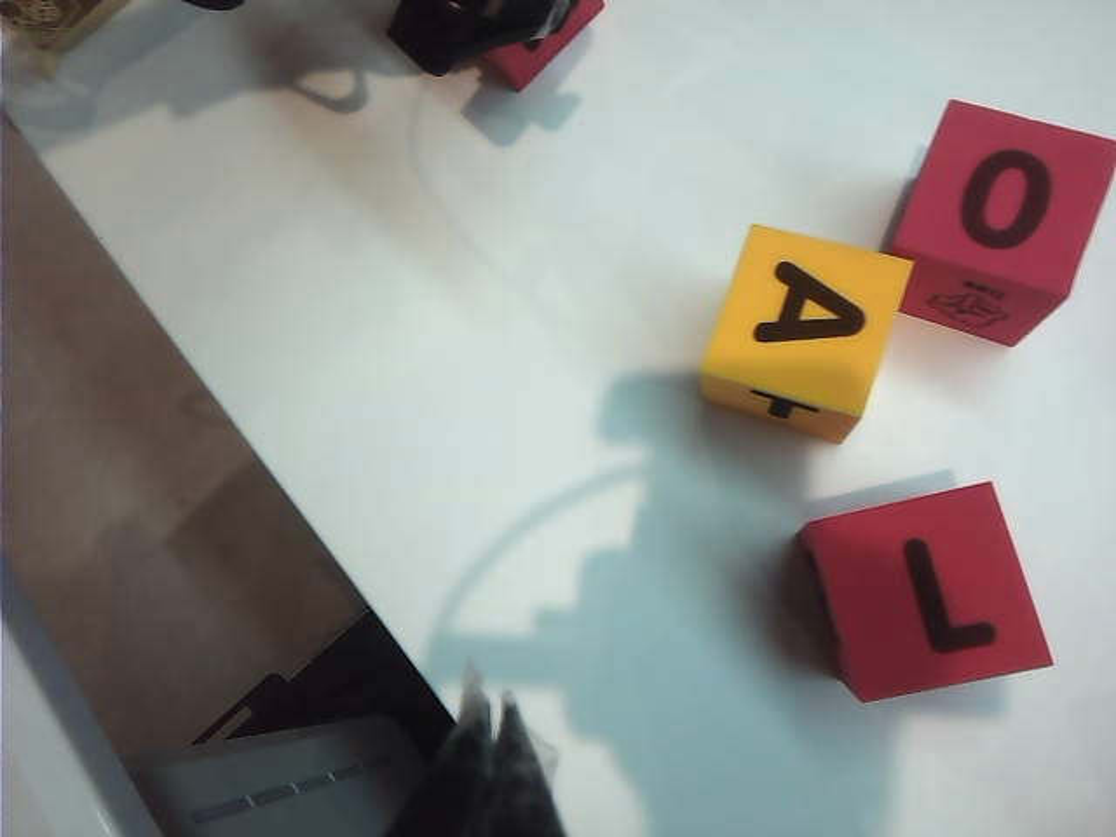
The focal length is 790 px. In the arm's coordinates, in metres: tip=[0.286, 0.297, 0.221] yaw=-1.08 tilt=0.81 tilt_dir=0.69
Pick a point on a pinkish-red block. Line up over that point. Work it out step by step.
Pinkish-red block: pixel (1005, 201)
Going straight down, the gripper lands at: (655, 651)
Gap right in the picture ≈ 0.109 m
Gap up in the picture ≈ 0.133 m
Picture right, in the arm's axes = (cos(yaw), sin(yaw)) = (cos(-1.08), sin(-1.08)) = (0.471, -0.882)
Picture up, in the arm's axes = (-sin(yaw), cos(yaw)) = (0.882, 0.471)
Move = gap right * picture right + gap up * picture up = 0.109 * (0.471, -0.882) + 0.133 * (0.882, 0.471) = (0.169, -0.033) m
Goal = tip + move = (0.286, 0.297) + (0.169, -0.033) = (0.455, 0.264) m
Length of the move = sqrt(0.169^2 + (-0.033)^2) = 0.172 m
Lined up already (within 0.02 m)? 0.172 >= 0.02, so no
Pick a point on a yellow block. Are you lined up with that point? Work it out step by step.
Yellow block: pixel (811, 304)
Going straight down, the gripper lands at: (655, 651)
Gap right in the picture ≈ 0.053 m
Gap up in the picture ≈ 0.105 m
Picture right, in the arm's axes = (cos(yaw), sin(yaw)) = (cos(-1.08), sin(-1.08)) = (0.471, -0.882)
Picture up, in the arm's axes = (-sin(yaw), cos(yaw)) = (0.882, 0.471)
Move = gap right * picture right + gap up * picture up = 0.053 * (0.471, -0.882) + 0.105 * (0.882, 0.471) = (0.118, 0.003) m
Goal = tip + move = (0.286, 0.297) + (0.118, 0.003) = (0.404, 0.300) m
Length of the move = sqrt(0.118^2 + 0.003^2) = 0.118 m
Lined up (within 0.02 m)? 0.118 >= 0.02, so no
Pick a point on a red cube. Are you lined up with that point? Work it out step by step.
Red cube: pixel (520, 61)
Going straight down, the gripper lands at: (655, 651)
Gap right in the picture ≈ -0.051 m
Gap up in the picture ≈ 0.227 m
Picture right, in the arm's axes = (cos(yaw), sin(yaw)) = (cos(-1.08), sin(-1.08)) = (0.471, -0.882)
Picture up, in the arm's axes = (-sin(yaw), cos(yaw)) = (0.882, 0.471)
Move = gap right * picture right + gap up * picture up = -0.051 * (0.471, -0.882) + 0.227 * (0.882, 0.471) = (0.176, 0.152) m
Goal = tip + move = (0.286, 0.297) + (0.176, 0.152) = (0.462, 0.449) m
Length of the move = sqrt(0.176^2 + 0.152^2) = 0.233 m
Lined up (within 0.02 m)? 0.233 >= 0.02, so no
